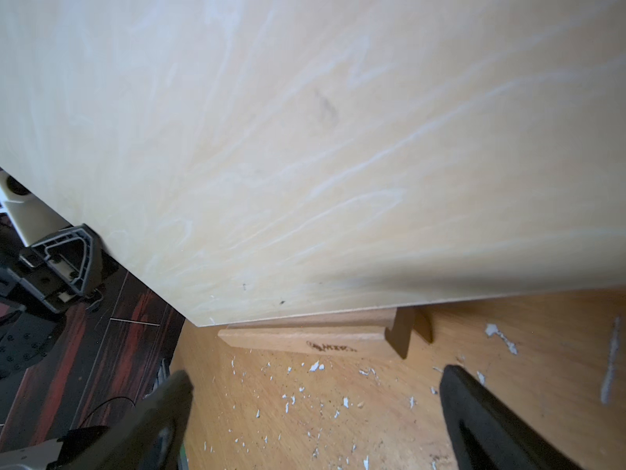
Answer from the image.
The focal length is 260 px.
* **camera distance the spot at [90, 434] minus the spot at [571, 343] (cm):** 27
* **the spot at [431, 438] depth from viewpoint (cm):** 14
* **viewer distance to the spot at [414, 237] (cm):** 10
* **larger camera distance the spot at [63, 192] or the spot at [454, 319]:** spot at [63, 192]
* **the spot at [465, 335] z-depth (cm):** 15
* **the spot at [571, 343]–the spot at [431, 438] distance (cm):** 8
